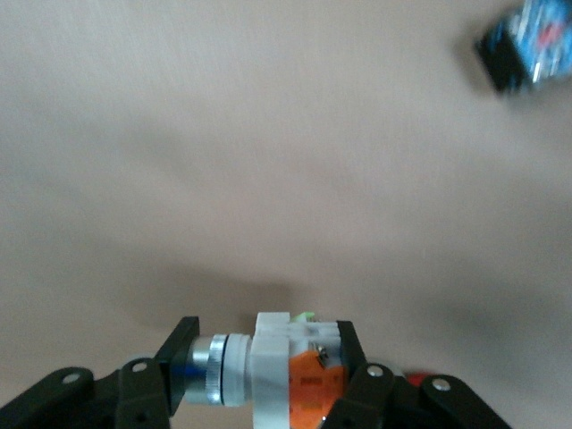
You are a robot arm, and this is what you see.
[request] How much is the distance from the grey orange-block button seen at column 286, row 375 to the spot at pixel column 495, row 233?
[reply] about 145 millimeters
